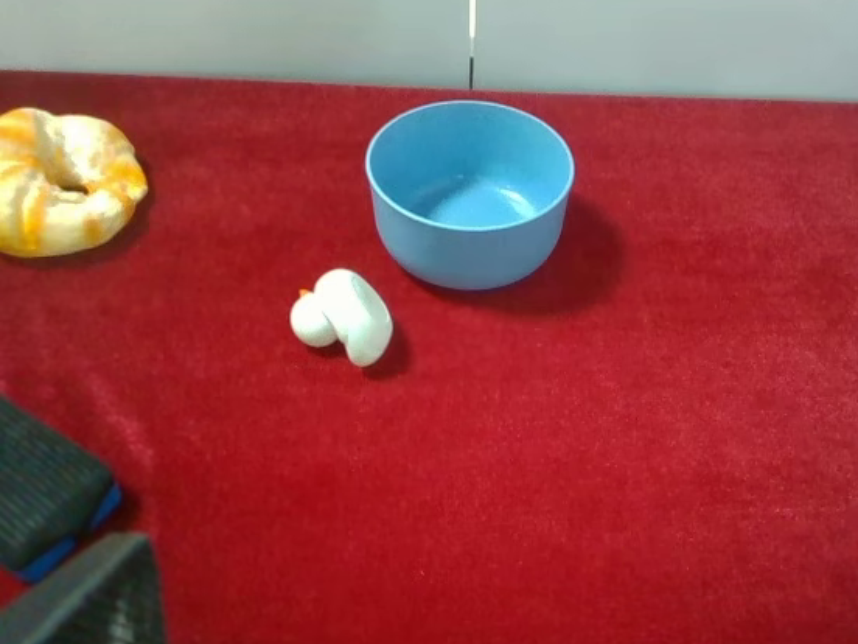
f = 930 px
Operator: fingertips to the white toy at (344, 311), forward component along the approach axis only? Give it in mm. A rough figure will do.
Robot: 344 millimeters
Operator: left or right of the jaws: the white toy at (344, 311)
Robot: left
